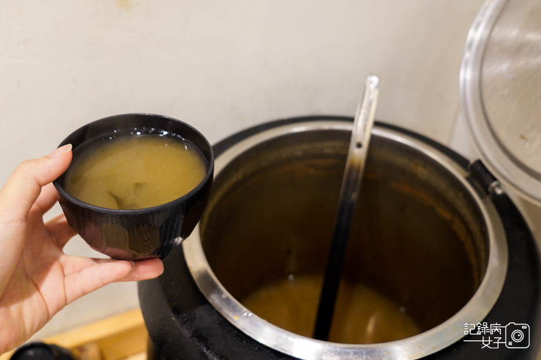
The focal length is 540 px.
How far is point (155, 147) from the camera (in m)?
0.407
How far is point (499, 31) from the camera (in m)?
0.502
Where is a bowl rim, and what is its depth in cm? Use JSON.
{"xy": [143, 210], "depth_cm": 34.9}
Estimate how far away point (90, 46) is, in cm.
48.8
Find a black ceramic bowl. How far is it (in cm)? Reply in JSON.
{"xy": [138, 221], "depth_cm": 35.3}
